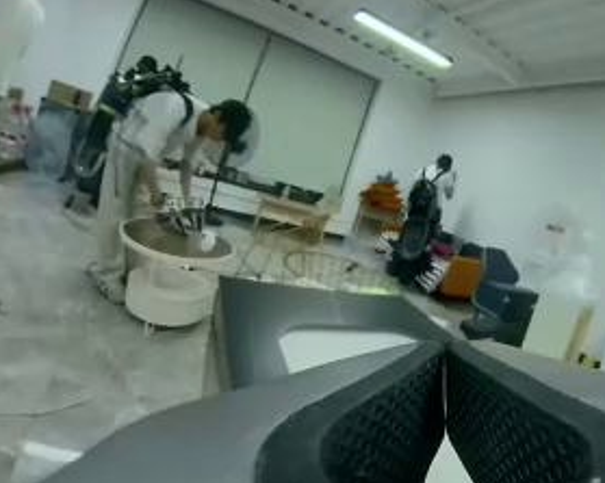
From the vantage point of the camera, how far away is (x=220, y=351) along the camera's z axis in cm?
55.4

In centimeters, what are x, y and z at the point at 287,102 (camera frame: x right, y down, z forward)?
(-29.5, -190.7, 450.7)

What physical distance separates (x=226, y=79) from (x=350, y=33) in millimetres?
1826

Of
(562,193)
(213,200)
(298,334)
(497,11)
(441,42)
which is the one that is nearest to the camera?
(298,334)

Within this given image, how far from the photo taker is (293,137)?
4.67m

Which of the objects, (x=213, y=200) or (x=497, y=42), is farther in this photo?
(x=213, y=200)

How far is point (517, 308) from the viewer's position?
19.09 inches

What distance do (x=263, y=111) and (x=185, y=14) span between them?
166.9cm

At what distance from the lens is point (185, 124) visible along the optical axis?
174.4 centimetres

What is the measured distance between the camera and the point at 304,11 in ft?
12.99

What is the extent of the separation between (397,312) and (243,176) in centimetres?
422.8

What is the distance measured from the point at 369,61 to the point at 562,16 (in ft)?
9.72

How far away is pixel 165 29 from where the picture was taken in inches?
154.49

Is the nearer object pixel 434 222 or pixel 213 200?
pixel 434 222

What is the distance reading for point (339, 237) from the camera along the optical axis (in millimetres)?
4685

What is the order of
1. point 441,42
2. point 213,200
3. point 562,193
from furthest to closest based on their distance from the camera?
1. point 213,200
2. point 441,42
3. point 562,193

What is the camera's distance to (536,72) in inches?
108.64

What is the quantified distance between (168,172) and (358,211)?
2632 millimetres

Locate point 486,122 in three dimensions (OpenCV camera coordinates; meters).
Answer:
(2.318, -1.545, 3.593)

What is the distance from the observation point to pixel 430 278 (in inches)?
128.52

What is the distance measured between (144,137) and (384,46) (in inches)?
149.67

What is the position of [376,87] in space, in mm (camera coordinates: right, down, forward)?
(997, -2321, 4561)

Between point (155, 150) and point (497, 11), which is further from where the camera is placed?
point (497, 11)
